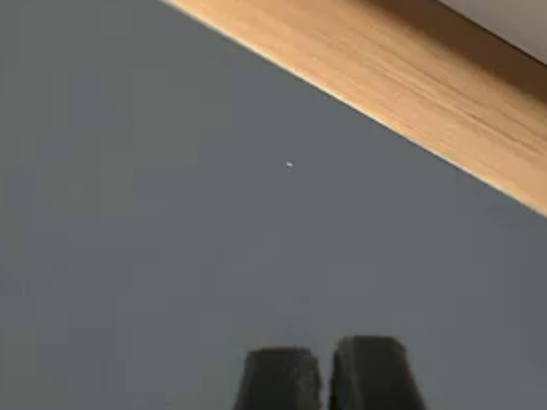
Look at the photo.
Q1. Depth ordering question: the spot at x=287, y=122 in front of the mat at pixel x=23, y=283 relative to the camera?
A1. no

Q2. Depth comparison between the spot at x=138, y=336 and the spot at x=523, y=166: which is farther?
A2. the spot at x=523, y=166

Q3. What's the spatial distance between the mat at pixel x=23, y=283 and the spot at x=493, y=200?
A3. 18.2 cm

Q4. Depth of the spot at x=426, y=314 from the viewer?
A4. 43.8 cm

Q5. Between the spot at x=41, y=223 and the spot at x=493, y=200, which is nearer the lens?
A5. the spot at x=41, y=223

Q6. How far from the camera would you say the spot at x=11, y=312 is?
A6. 39.0 cm

